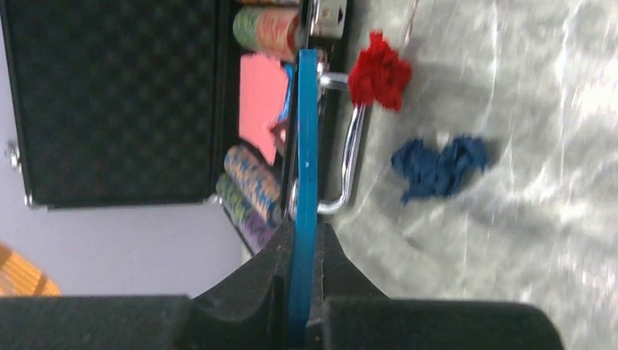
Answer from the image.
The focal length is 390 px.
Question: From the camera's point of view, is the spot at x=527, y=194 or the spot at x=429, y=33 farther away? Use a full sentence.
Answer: Of the spot at x=429, y=33 and the spot at x=527, y=194, the one farther from the camera is the spot at x=429, y=33.

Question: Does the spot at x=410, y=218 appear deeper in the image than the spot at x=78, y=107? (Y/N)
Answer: N

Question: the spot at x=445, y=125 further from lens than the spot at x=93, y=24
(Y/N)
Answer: N

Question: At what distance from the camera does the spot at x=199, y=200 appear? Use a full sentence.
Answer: The distance from the camera to the spot at x=199, y=200 is 51.4cm.

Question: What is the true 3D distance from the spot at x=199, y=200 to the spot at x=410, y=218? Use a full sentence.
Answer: A straight line from the spot at x=199, y=200 to the spot at x=410, y=218 would be 34.5cm long.

